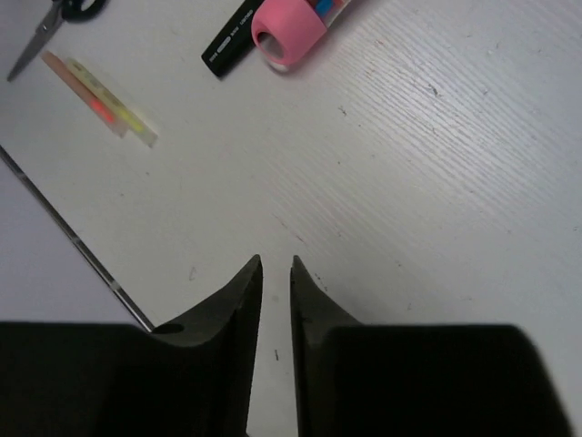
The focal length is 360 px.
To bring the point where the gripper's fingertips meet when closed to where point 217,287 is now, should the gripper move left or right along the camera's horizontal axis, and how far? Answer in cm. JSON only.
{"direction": "left", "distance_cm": 5.5}

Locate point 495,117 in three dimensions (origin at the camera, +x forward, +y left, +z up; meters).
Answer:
(0.223, -0.129, 0.067)

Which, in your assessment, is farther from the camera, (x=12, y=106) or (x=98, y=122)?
(x=12, y=106)

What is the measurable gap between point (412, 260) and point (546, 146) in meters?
0.107

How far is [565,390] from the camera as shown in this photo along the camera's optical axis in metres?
0.221

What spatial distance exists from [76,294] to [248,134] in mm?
236

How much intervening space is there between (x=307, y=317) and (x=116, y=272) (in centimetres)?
29.9

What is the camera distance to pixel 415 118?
9.38 inches

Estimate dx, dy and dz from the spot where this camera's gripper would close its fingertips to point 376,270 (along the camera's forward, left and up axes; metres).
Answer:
(0.104, -0.067, -0.017)

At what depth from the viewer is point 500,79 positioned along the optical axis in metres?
0.220

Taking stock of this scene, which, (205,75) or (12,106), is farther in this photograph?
(12,106)

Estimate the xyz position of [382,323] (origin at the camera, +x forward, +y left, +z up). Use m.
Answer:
(0.255, -0.065, -0.071)

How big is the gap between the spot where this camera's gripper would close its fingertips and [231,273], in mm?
150

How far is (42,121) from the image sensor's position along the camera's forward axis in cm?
34.8

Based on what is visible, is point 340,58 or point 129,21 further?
point 129,21

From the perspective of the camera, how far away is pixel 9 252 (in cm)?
37.4

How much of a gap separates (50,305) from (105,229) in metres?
0.109

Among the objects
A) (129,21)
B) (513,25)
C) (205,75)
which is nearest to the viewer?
(513,25)

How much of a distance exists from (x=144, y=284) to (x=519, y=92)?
0.324 m

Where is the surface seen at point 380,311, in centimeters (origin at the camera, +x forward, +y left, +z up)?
(25.5, -6.4, -6.3)

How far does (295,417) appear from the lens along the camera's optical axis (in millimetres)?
282

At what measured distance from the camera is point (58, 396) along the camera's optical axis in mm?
29

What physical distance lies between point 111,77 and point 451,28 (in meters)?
0.280

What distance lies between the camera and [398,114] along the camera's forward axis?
24.1 cm

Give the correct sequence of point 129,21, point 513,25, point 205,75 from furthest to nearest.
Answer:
point 129,21 → point 205,75 → point 513,25

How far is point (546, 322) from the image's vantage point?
0.222 m

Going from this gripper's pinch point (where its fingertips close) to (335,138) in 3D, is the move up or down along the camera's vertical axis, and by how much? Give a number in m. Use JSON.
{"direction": "up", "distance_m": 0.078}
